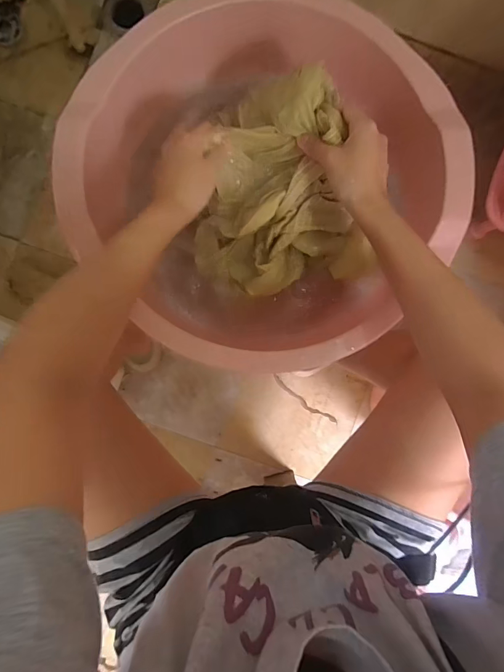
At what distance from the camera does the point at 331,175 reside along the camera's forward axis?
1.257ft

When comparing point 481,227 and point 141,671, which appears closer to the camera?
point 141,671

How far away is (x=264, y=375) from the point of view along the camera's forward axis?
89.1 centimetres

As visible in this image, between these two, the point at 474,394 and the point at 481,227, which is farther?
the point at 481,227

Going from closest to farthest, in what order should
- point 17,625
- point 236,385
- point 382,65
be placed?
1. point 17,625
2. point 382,65
3. point 236,385

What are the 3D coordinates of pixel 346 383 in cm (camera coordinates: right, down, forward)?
(22.6, 11.4, 88.5)

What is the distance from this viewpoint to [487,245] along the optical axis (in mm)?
929

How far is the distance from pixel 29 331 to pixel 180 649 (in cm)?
21.7

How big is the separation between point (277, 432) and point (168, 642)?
69.3cm

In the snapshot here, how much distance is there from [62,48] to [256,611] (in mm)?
1147

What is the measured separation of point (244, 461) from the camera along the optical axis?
91.2 centimetres

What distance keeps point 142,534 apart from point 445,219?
0.513m

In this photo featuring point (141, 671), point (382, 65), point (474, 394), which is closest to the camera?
point (141, 671)

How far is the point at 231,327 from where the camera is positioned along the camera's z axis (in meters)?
0.511

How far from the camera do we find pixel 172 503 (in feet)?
1.548

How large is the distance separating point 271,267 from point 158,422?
590mm

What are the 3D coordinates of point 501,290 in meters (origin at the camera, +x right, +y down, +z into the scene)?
(0.592, -0.109, 0.878)

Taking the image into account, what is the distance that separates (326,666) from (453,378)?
234 millimetres

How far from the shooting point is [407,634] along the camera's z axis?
0.207 metres

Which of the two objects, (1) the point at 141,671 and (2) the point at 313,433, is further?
(2) the point at 313,433

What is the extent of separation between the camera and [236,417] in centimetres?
88.9

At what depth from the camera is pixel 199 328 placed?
0.503 metres

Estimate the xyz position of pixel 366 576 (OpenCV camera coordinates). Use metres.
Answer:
(0.080, 0.168, 0.258)
